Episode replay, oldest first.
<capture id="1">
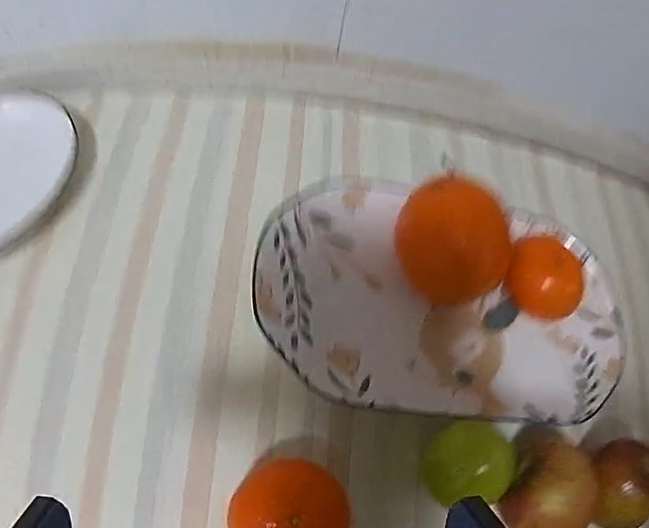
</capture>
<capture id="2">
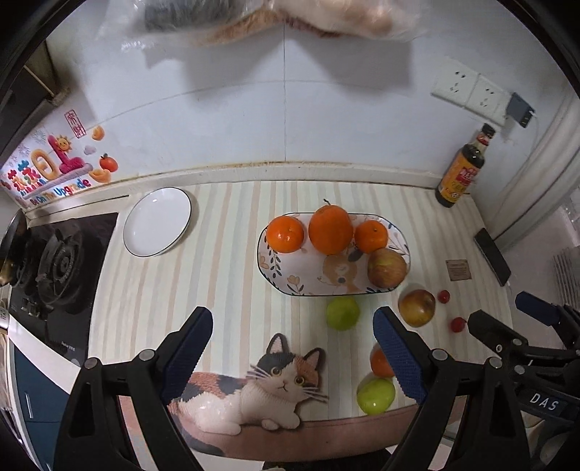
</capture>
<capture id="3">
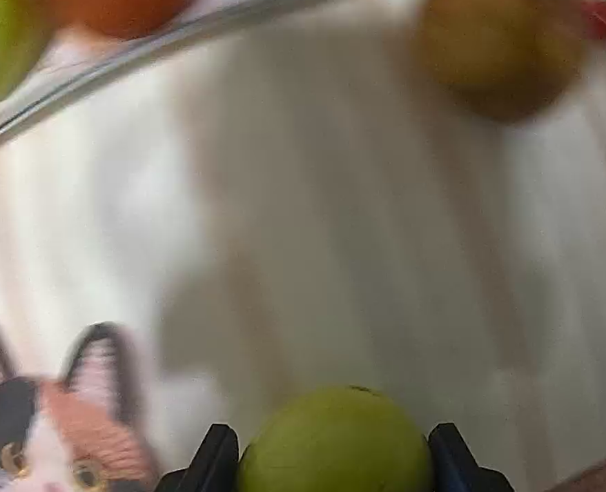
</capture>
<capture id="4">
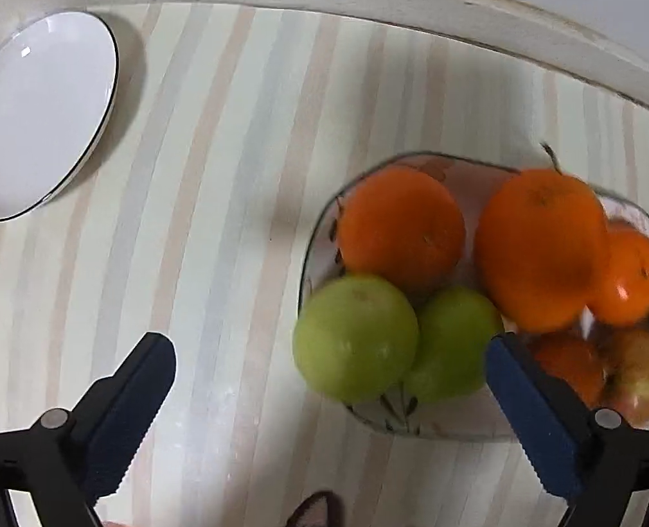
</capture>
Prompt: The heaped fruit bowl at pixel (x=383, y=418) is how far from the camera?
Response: Approx. 20.0 cm

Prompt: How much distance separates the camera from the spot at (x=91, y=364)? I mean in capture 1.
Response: Approx. 27.5 cm

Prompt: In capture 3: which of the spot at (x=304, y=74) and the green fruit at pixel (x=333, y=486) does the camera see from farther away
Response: The spot at (x=304, y=74)

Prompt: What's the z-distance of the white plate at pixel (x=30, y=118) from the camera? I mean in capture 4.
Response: Approx. 23.0 cm

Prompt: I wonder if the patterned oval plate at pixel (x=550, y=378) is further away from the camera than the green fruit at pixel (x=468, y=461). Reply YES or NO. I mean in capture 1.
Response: YES

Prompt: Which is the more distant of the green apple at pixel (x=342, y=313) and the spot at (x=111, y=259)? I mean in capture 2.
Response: The spot at (x=111, y=259)

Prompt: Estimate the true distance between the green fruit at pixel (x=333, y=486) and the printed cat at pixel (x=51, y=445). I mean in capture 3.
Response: Approx. 12.6 cm

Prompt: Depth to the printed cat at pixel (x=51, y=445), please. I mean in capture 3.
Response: Approx. 13.8 cm

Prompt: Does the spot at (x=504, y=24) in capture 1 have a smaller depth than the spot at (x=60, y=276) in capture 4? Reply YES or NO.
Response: NO

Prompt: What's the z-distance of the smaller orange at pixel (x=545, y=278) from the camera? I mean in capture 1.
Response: Approx. 29.9 cm

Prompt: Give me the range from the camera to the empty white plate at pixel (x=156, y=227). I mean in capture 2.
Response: Approx. 41.9 cm

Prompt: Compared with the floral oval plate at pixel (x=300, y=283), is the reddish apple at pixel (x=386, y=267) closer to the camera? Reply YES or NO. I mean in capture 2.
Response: YES

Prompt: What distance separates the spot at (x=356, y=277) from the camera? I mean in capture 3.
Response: Approx. 14.4 cm

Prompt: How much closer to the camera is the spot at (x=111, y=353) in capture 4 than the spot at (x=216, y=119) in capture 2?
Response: 12.0 cm

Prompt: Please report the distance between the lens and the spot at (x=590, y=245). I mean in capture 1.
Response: Approx. 38.9 cm

